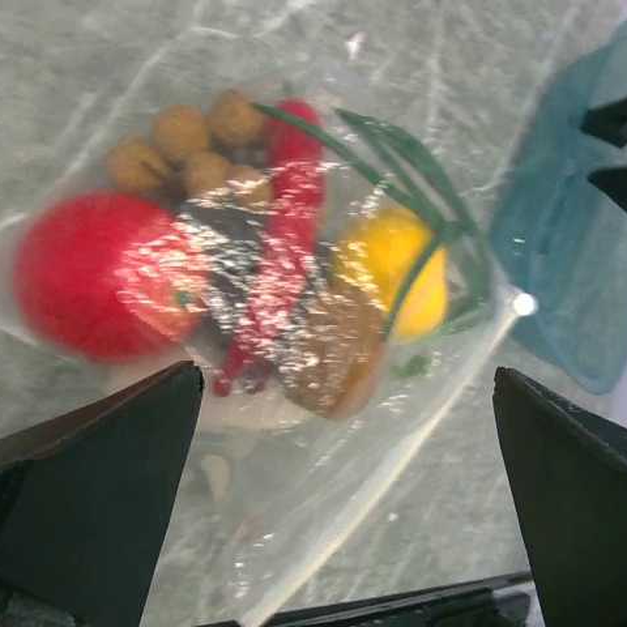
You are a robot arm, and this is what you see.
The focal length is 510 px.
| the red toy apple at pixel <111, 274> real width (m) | 0.081 |
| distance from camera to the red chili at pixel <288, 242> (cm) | 24.1 |
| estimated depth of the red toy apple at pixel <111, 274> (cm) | 20.8 |
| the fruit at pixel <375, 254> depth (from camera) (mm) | 268 |
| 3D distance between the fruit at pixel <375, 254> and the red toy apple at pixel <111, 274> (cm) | 12.6 |
